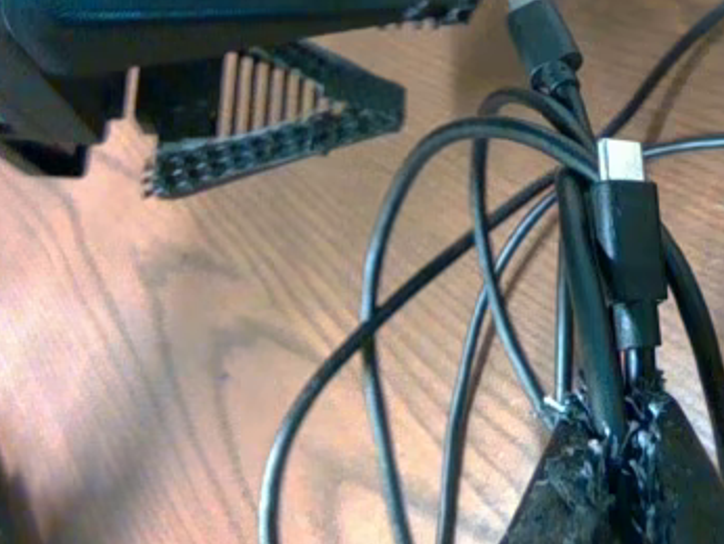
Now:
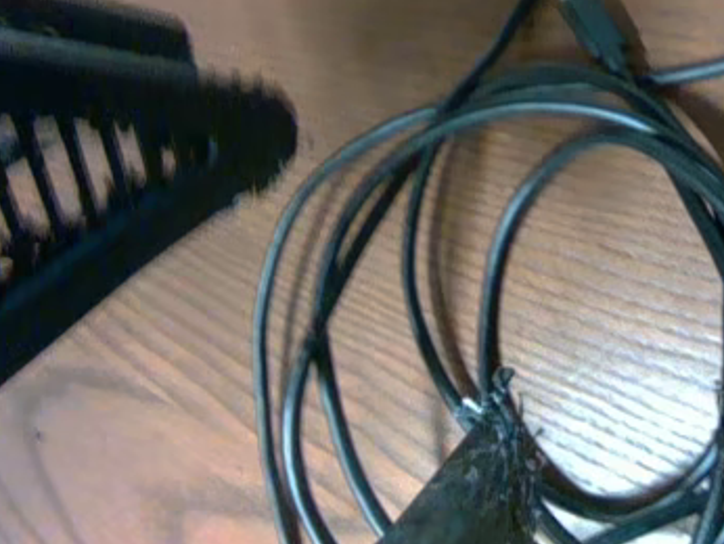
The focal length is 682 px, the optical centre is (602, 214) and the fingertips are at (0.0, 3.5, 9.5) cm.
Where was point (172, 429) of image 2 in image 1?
[343, 402]
